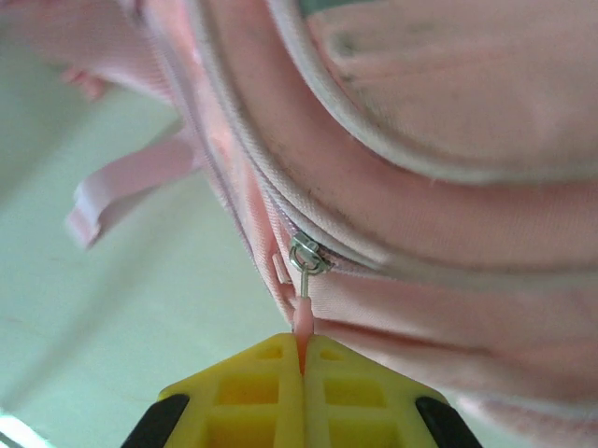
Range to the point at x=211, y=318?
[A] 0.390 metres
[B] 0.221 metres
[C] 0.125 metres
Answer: [B] 0.221 metres
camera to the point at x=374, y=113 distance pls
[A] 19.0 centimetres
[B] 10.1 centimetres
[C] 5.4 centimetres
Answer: [B] 10.1 centimetres
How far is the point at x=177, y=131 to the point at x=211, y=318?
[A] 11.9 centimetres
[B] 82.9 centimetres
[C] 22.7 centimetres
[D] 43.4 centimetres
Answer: [A] 11.9 centimetres
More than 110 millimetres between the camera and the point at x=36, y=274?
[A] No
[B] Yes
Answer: [B] Yes
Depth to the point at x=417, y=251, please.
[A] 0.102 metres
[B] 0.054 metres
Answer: [A] 0.102 metres
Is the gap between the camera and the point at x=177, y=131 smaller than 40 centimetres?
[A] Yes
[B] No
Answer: [A] Yes
